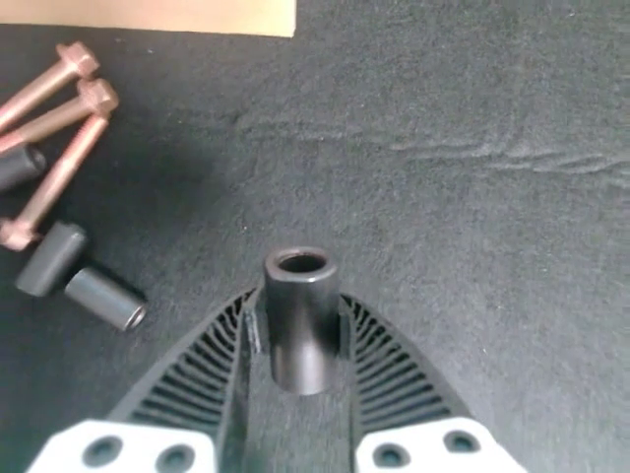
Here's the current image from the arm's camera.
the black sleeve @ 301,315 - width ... 0.8 in
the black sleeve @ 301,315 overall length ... 1.7 in
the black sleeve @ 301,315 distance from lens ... 4.7 in
